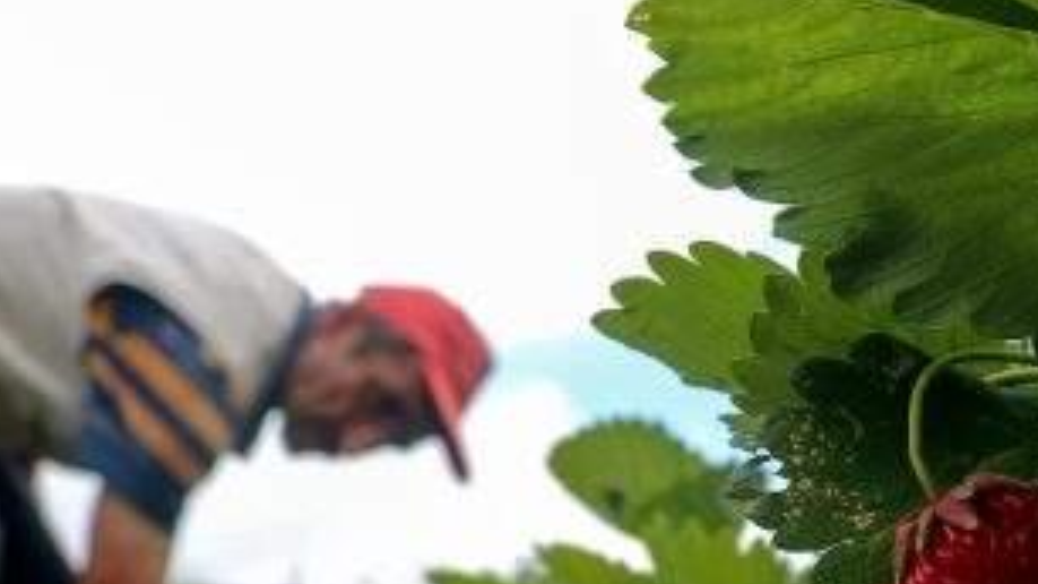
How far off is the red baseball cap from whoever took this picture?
2.73 m
